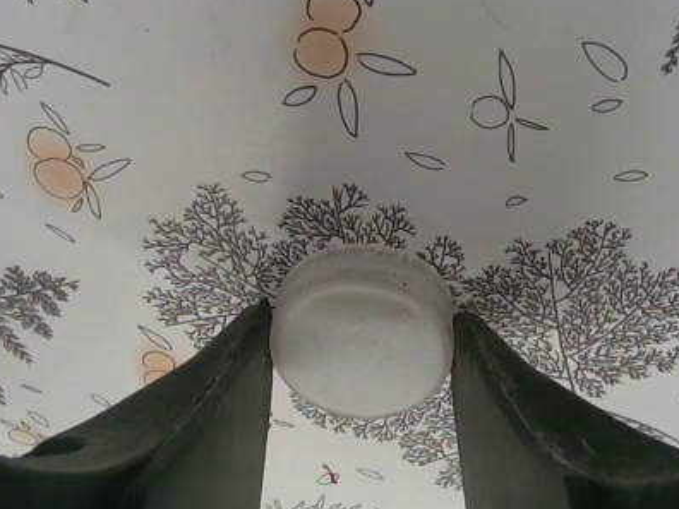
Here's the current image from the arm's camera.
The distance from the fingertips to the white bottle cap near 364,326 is 1.4 centimetres.
